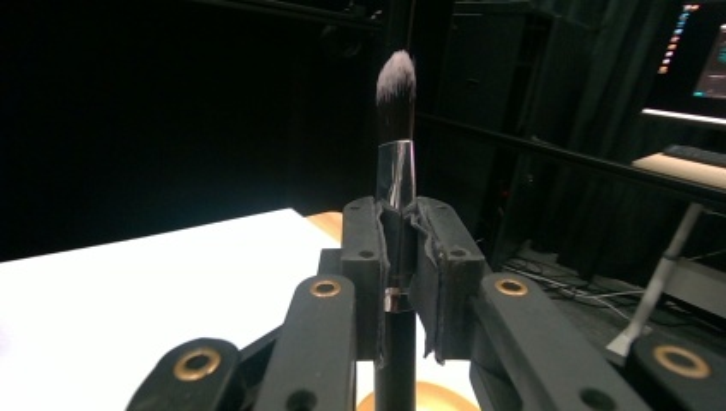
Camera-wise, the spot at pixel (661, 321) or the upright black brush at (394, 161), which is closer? The closer one is the upright black brush at (394, 161).
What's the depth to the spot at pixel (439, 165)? I'd estimate 159cm.
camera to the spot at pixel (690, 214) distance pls Close to 121cm.
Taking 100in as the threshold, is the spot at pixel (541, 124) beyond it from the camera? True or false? false
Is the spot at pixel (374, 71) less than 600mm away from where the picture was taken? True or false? false
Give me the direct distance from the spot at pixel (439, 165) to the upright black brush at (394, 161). 152cm or so.
